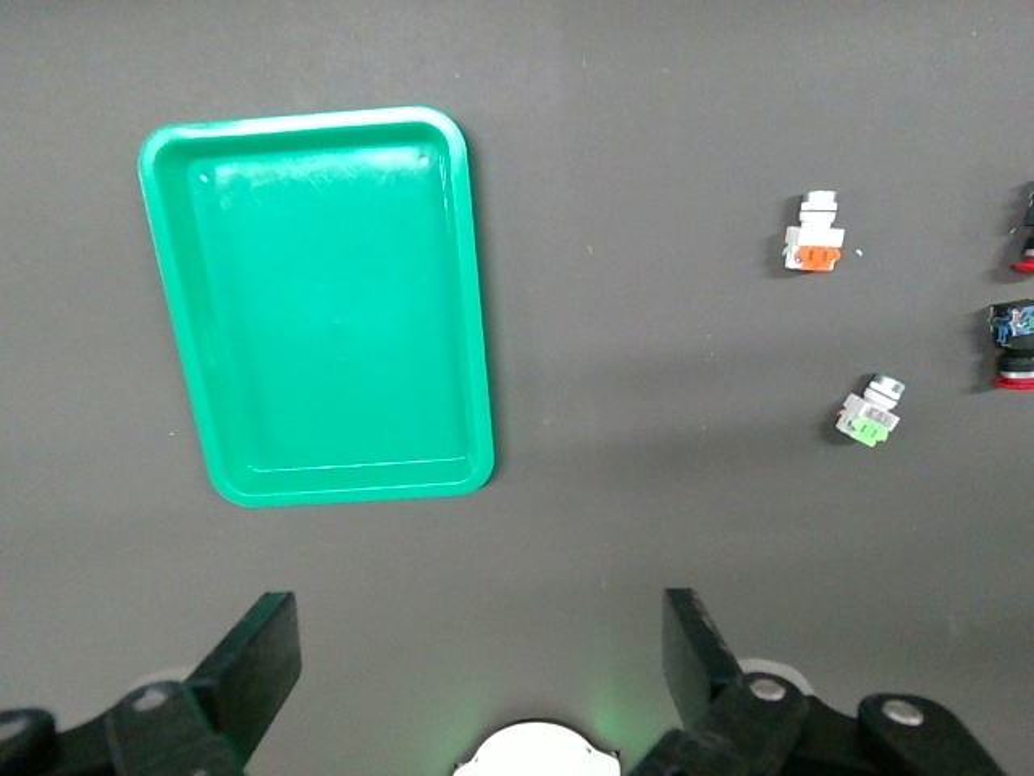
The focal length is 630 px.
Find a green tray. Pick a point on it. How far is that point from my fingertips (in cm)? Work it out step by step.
Where the fingertips would meet: pixel (482, 631), depth ≈ 16.4 cm
Green tray: pixel (314, 235), depth ≈ 53.6 cm
Ahead = object depth − fingertip depth = 53.6 − 16.4 = 37.2 cm
Right of the fingertips ≈ -16.8 cm
Down from the fingertips ≈ -19.9 cm
Straight-line distance = √(ahead² + right² + down²) = √(37.2² + (-16.8)² + (-19.9)²) = 45.4 cm
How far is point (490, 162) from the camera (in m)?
0.520
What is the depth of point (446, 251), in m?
0.540
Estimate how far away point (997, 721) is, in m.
0.685
